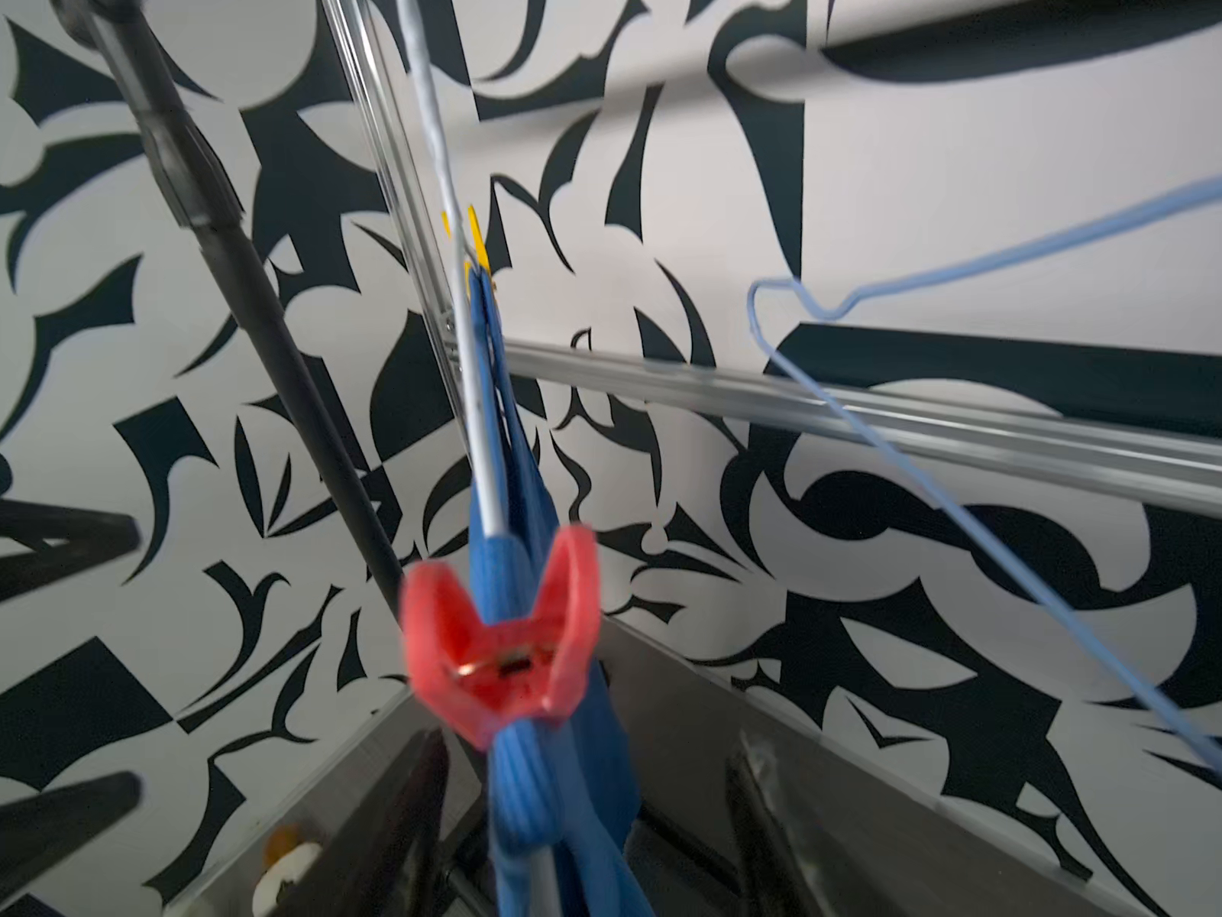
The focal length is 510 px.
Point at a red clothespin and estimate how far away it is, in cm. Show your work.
Location: (457, 673)
Opposite edges: (407, 667), (600, 619)
Size in pixels = √((600 - 407)² + (667 - 619)²) = 199 px
Physical size ≈ 2.8 cm
Depth = focal length × physical size / size in pixels = 510 × 2.8 / 199 = 7.2 cm
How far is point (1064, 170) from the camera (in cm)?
27.4
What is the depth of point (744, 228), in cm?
39.6
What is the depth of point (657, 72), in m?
0.380
